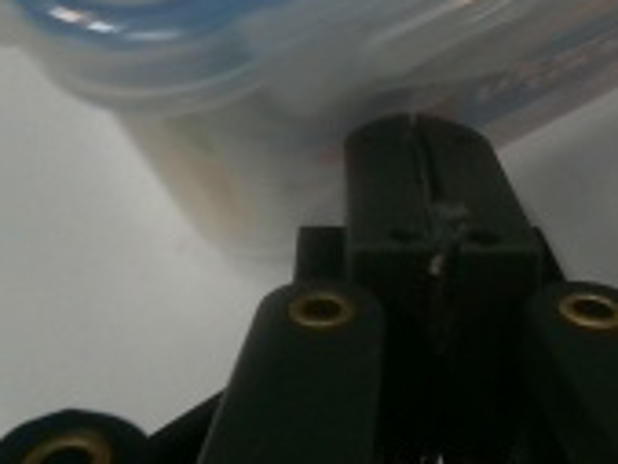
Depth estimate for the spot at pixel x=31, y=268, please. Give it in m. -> 0.137 m
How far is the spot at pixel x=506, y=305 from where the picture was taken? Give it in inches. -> 3.0 in
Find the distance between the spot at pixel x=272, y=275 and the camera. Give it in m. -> 0.118 m
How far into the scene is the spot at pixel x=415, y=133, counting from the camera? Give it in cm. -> 9.7 cm
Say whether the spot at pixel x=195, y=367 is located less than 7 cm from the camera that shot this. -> no
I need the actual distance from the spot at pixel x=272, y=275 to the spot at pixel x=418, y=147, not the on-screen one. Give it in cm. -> 3.4 cm
